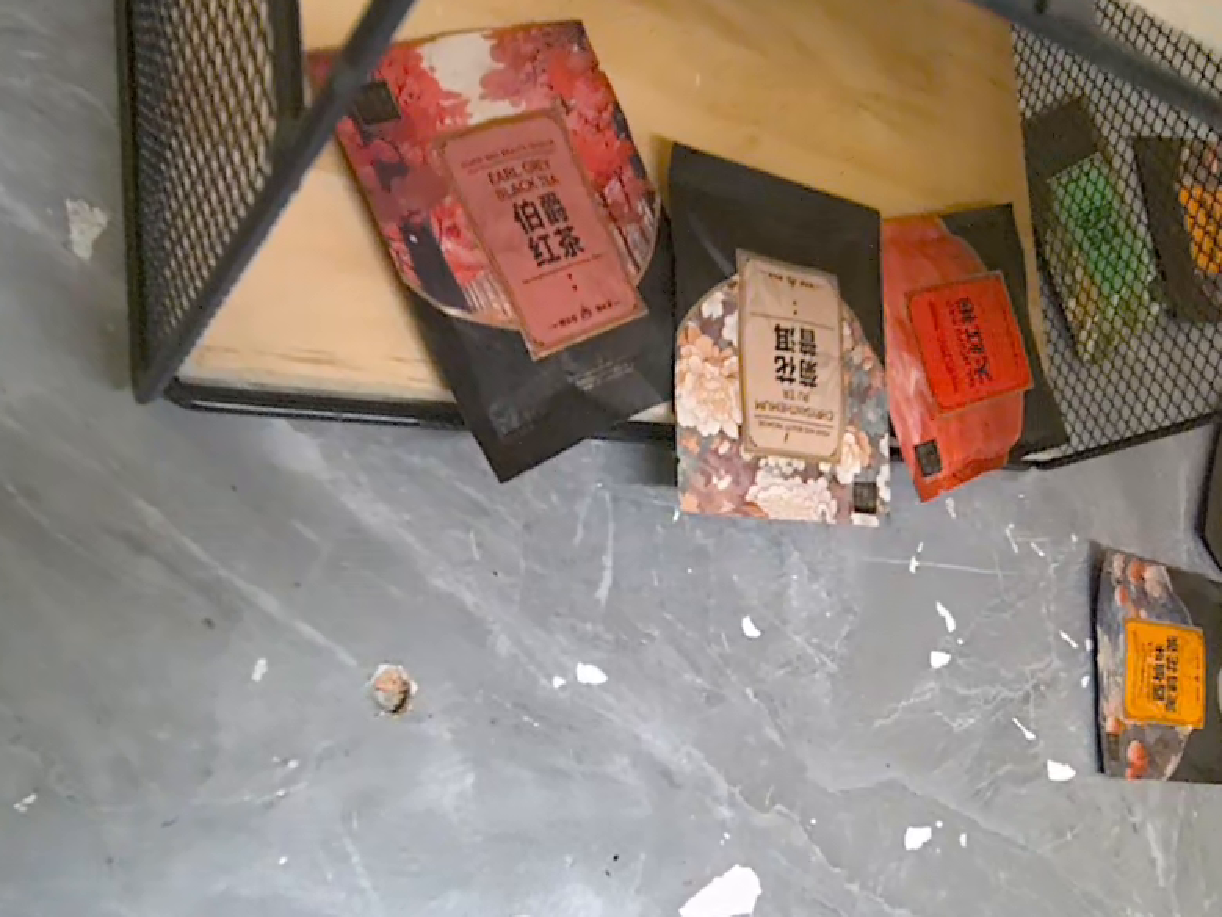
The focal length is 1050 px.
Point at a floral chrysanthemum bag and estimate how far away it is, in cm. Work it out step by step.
Location: (785, 387)
Endpoints: (774, 178), (784, 519)
Size in pixels = sqrt((784 - 774)^2 + (519 - 178)^2) = 341 px
Physical size ≈ 8.8 cm
Distance from the camera = focal length * physical size / size in pixels = 1050 * 8.8 / 341 = 27.1 cm
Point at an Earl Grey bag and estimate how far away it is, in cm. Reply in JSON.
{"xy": [520, 224], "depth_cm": 23.8}
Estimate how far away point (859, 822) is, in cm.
30.8
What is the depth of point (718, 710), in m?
0.282
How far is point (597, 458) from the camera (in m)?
0.268
